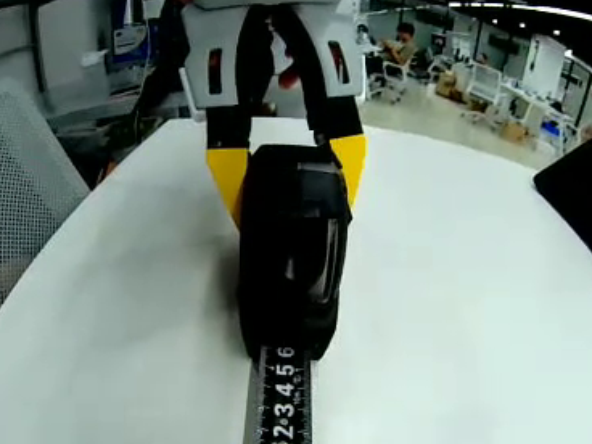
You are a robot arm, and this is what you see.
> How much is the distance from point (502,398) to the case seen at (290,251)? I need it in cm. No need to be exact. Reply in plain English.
The distance separating point (502,398) and the case seen at (290,251) is roughly 14 cm.
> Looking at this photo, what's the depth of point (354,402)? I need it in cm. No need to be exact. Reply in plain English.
The photo places point (354,402) at a depth of 14 cm.
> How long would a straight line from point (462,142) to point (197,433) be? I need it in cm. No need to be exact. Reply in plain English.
The straight-line distance between point (462,142) and point (197,433) is 329 cm.
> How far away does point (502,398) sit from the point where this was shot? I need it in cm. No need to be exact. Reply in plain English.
Point (502,398) sits 14 cm from the camera.
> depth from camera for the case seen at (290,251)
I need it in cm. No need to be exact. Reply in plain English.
Seen from the camera, the case seen at (290,251) lies at a depth of 14 cm.
